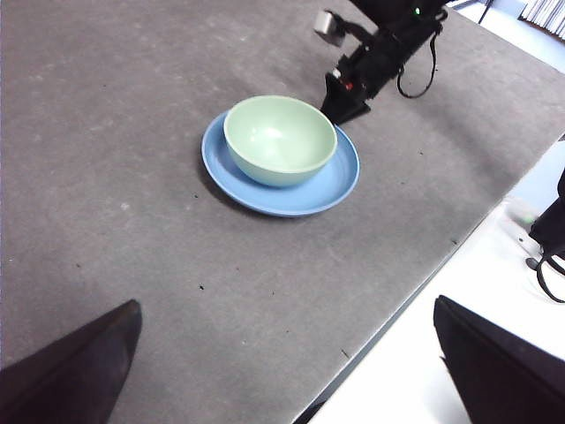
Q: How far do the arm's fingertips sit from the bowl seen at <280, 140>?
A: Approx. 43.8 cm
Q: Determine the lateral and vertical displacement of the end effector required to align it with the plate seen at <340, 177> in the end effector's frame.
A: 6.6 cm to the right / 7.0 cm down
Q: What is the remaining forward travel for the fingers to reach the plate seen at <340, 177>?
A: Approx. 40.6 cm
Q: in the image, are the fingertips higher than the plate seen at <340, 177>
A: No
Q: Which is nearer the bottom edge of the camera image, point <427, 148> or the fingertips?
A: The fingertips
